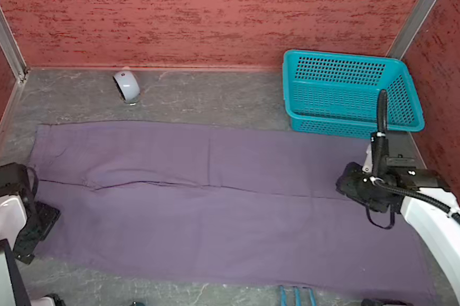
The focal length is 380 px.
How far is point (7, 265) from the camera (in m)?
0.443
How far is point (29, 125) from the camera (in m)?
1.093
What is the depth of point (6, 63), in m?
1.212
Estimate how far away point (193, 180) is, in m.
0.971
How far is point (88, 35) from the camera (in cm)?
117.2
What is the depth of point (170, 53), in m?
1.224
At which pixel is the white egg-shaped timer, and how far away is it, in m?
(125, 81), 1.089 m
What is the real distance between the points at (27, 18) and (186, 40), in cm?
47.0
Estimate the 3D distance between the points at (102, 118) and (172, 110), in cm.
20.5
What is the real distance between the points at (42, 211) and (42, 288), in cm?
16.5
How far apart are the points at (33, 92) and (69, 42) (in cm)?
19.1
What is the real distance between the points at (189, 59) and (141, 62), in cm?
15.7
